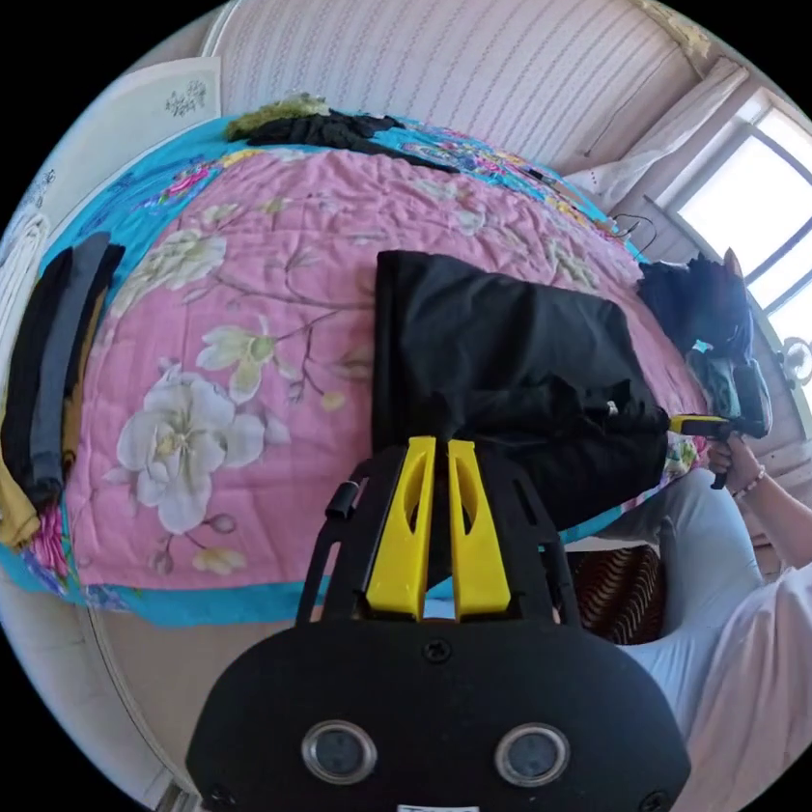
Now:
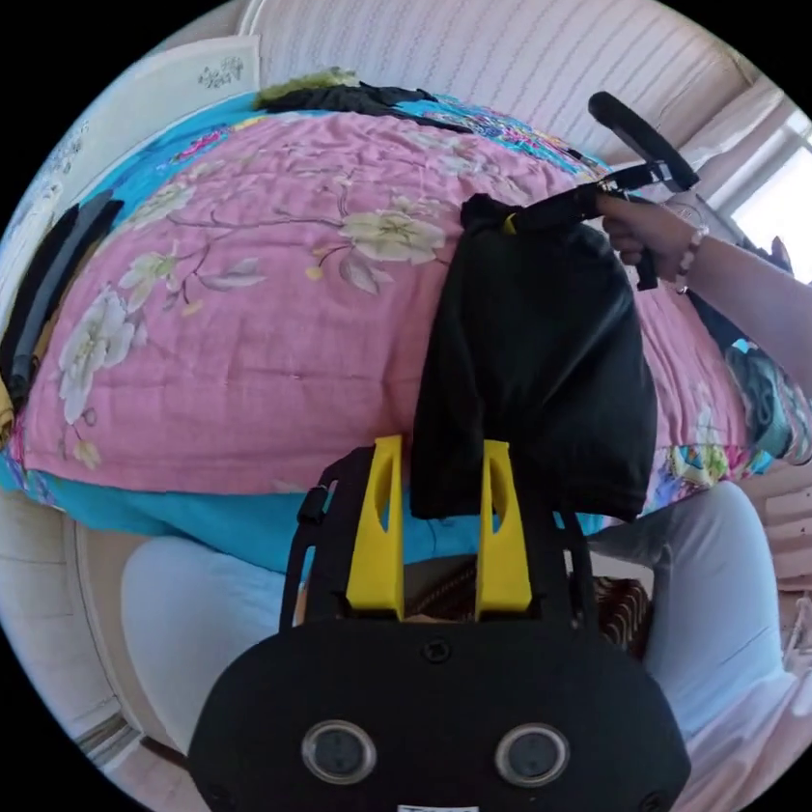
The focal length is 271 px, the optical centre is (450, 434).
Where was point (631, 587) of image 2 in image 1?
[645, 552]
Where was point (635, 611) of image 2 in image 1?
[650, 574]
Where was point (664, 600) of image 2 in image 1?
[674, 559]
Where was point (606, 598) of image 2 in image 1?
[629, 562]
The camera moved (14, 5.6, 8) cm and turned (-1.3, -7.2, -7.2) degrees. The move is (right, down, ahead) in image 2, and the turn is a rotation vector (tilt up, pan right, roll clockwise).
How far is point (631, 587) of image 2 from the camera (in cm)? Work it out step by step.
Match in image 1: (645, 552)
Lens distortion: too large to triangulate
Depth by eye ≈ 27.9 cm
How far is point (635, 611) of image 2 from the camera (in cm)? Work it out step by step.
Match in image 1: (650, 574)
Lens distortion: too large to triangulate
Depth by eye ≈ 25.7 cm
